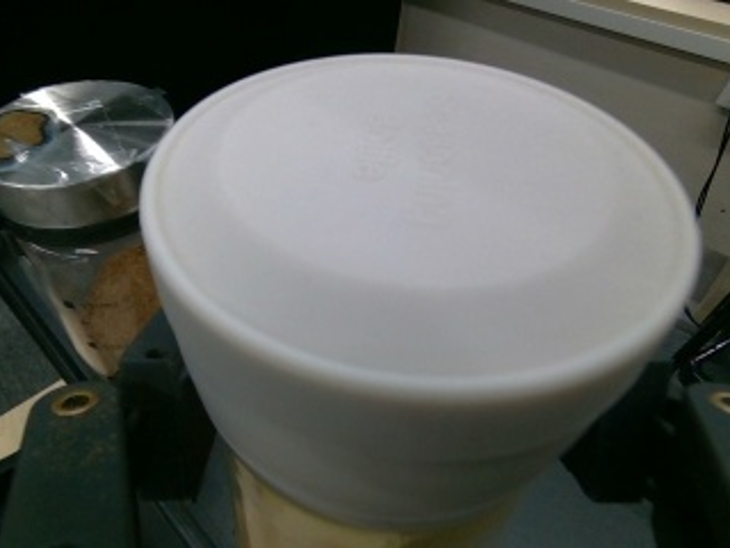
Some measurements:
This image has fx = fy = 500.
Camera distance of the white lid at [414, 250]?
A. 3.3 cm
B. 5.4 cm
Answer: B
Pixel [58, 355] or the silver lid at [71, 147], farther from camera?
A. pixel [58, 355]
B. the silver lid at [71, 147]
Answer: A
